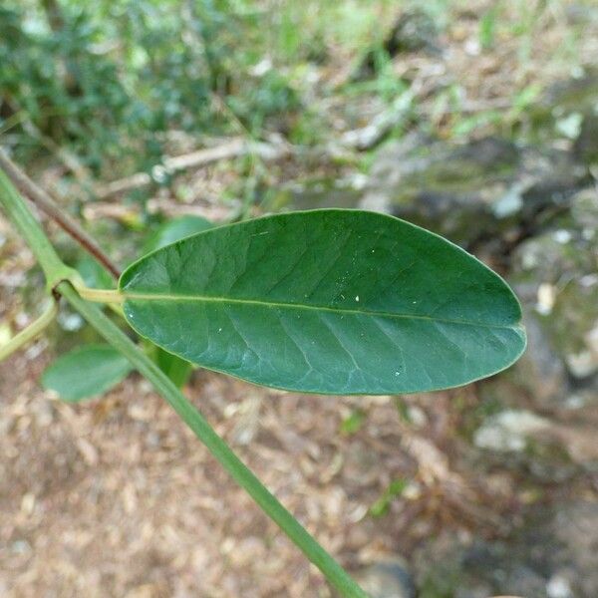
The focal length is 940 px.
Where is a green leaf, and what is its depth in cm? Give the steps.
Position in the image: (328, 305)
Edge pixels: (119, 284), (519, 320)
Span in the image = √((519 - 119)² + (320 - 284)²) = 402 px
Actual span ≈ 7.6 cm
Depth = focal length × actual span / span in the image = 940 × 7.6 / 402 = 17.8 cm
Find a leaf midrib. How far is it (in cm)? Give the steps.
Position in the image: (306, 307)
Edge pixels: (121, 292), (518, 325)
Span in the image = √((518 - 121)² + (325 - 292)²) = 398 px
Actual span ≈ 7.8 cm
Depth = focal length × actual span / span in the image = 940 × 7.8 / 398 = 18.4 cm
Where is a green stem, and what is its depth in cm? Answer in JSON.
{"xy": [100, 295], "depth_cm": 18.5}
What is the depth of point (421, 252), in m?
0.175
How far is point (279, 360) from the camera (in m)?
0.177
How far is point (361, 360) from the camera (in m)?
0.177
